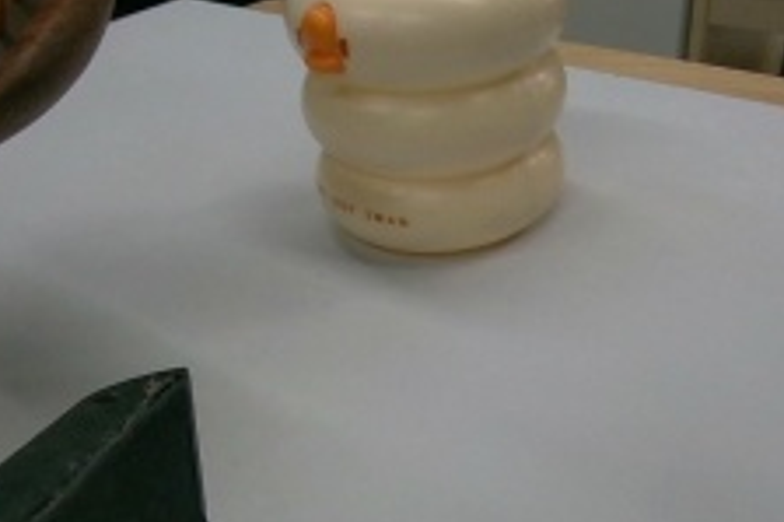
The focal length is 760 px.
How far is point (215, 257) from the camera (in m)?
0.310
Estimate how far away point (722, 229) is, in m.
0.300
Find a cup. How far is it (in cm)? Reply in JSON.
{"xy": [425, 12], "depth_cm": 23.8}
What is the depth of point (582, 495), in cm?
20.2
